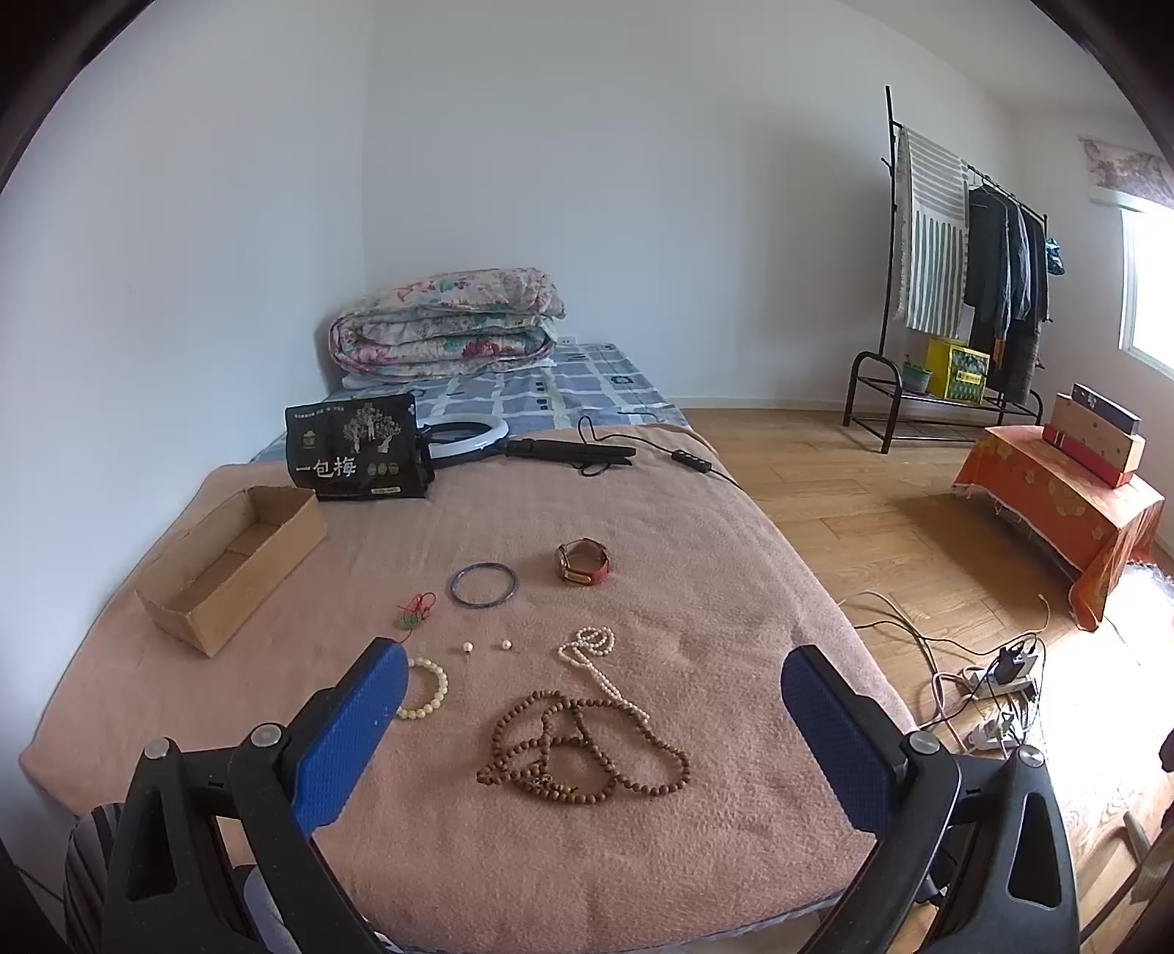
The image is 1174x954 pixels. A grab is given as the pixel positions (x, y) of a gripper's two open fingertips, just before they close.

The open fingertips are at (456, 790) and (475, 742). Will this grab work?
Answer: No

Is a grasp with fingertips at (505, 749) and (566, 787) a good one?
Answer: Yes

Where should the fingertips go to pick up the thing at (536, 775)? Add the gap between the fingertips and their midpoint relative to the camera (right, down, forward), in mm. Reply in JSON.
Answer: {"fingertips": [[511, 804], [528, 754]], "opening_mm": 43, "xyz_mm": [-49, 185, 270]}

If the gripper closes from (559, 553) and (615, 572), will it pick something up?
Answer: Yes

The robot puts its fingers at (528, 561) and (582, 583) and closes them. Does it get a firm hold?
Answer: No

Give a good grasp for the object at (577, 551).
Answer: [[547, 567], [617, 566]]

